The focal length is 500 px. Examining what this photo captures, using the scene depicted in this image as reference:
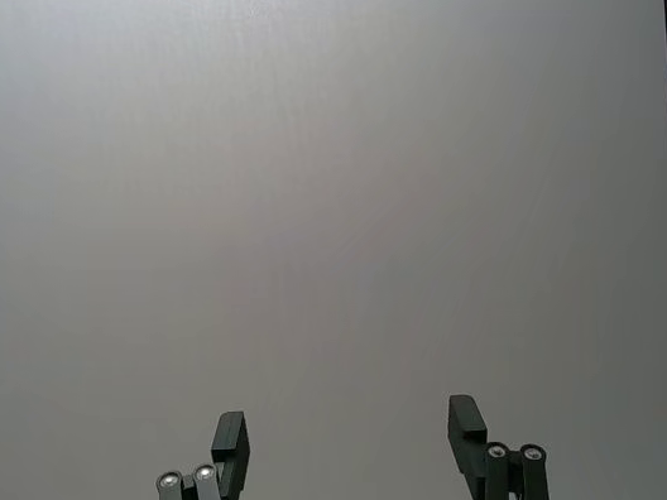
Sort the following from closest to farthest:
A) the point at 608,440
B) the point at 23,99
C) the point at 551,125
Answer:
the point at 23,99 < the point at 551,125 < the point at 608,440

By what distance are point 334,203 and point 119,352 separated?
0.785ft

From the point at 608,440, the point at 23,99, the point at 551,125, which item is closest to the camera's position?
the point at 23,99

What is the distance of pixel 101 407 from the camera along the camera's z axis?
452 millimetres

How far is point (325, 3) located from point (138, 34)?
0.169 m

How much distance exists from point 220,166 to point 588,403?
43.4 centimetres

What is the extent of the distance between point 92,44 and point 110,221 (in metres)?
0.156

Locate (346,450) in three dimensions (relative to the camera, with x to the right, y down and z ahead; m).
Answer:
(0.013, 0.194, 0.479)

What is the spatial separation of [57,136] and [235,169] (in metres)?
0.158

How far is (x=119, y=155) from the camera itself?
0.441m

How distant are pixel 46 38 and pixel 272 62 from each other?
0.646 feet

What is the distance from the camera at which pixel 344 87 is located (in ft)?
1.494

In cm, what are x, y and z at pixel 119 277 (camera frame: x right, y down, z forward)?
(-19.4, 2.5, 44.8)

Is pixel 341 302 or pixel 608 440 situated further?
pixel 608 440

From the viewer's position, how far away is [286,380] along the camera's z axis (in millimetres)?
469

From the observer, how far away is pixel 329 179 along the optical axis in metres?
0.460

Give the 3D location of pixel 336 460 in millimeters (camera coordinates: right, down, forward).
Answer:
(3, 203, 479)

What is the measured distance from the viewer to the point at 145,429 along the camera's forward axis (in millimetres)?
457

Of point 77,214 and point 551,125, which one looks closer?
point 77,214

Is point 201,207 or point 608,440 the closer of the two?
point 201,207

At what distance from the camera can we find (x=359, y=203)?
0.464m

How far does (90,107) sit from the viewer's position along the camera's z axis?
0.436 metres

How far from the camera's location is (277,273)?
0.461m
